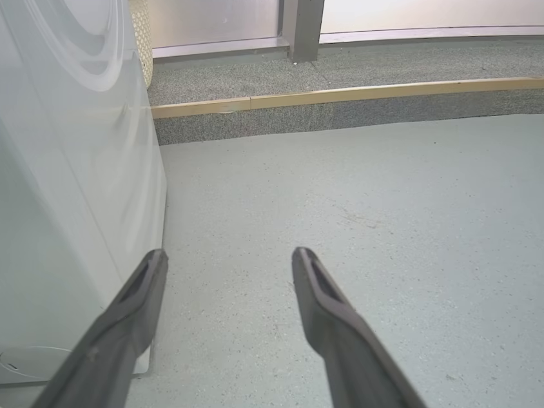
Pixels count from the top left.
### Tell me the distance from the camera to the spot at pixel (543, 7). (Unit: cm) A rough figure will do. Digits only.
121

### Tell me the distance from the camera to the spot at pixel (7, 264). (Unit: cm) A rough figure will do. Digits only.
22

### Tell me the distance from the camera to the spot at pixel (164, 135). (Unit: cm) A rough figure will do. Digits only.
87

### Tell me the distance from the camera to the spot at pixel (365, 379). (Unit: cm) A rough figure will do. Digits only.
7

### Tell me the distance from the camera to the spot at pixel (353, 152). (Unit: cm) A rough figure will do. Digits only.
91

